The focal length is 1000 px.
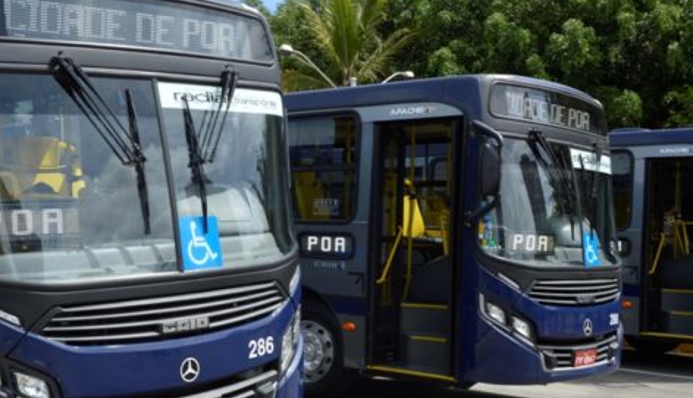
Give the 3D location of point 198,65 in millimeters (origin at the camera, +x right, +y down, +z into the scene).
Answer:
(-856, -776, 5763)

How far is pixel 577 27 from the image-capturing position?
21287mm

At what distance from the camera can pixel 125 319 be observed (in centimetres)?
502

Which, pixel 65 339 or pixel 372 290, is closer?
pixel 65 339

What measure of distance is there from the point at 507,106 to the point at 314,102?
1937 mm

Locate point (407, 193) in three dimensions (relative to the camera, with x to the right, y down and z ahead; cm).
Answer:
(56, -5, 925)

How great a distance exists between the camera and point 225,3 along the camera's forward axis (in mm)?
6114

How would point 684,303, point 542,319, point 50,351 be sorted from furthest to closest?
point 684,303
point 542,319
point 50,351

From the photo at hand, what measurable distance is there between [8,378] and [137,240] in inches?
38.1

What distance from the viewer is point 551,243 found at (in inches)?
333

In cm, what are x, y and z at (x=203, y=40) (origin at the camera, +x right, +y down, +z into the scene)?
(-85, -94, 588)

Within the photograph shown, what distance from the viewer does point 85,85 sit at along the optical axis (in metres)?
5.17

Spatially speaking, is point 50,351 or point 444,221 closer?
point 50,351

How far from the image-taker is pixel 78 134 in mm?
5130

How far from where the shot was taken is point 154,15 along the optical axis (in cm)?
565

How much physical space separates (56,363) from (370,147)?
464cm

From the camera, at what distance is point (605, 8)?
22.1 meters

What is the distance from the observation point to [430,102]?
8.52 m

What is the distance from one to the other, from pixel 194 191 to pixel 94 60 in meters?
0.89

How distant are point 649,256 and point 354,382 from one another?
16.1 ft

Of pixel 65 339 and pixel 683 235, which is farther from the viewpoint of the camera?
pixel 683 235

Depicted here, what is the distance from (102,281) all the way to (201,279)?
0.59 meters

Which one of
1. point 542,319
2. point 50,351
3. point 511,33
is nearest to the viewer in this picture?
point 50,351
